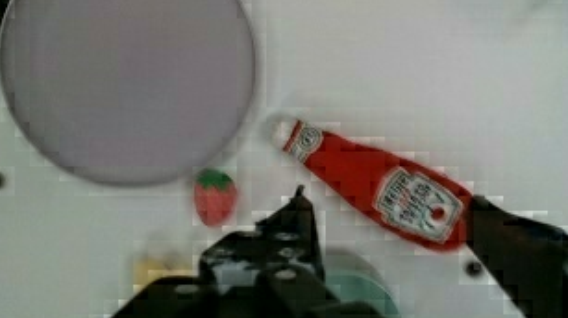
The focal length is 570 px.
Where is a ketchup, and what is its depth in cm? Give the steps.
Position in the image: (378, 182)
Opposite edges: (366, 215), (390, 154)
Size in the image = sqrt((390 - 366)^2 + (215 - 154)^2) = 66 px
True size ≈ 6.1 cm
Depth = focal length * true size / size in the image = 570 * 6.1 / 66 = 52.7 cm
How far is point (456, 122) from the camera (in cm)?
57.6
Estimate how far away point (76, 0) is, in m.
0.55
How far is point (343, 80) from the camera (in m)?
0.58
